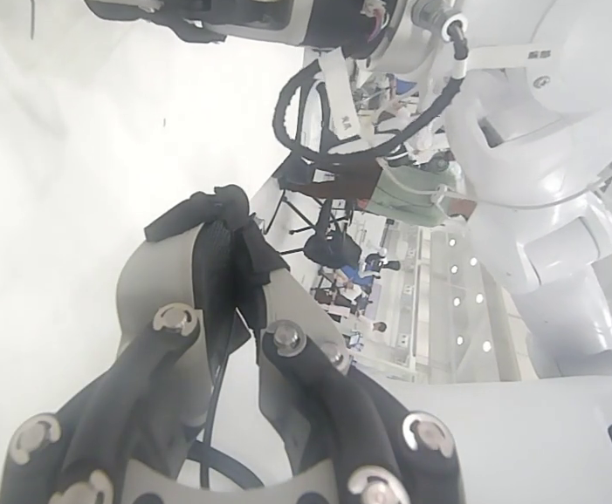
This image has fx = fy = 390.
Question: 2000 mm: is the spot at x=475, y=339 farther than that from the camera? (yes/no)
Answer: yes

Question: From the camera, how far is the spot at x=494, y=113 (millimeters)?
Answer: 256 mm

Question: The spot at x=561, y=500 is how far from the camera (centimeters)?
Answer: 38.9 cm

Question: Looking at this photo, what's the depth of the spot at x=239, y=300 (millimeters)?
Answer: 114 mm

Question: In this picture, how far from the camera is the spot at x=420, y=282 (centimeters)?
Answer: 596.7 cm

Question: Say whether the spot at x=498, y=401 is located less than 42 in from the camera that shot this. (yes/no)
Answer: yes

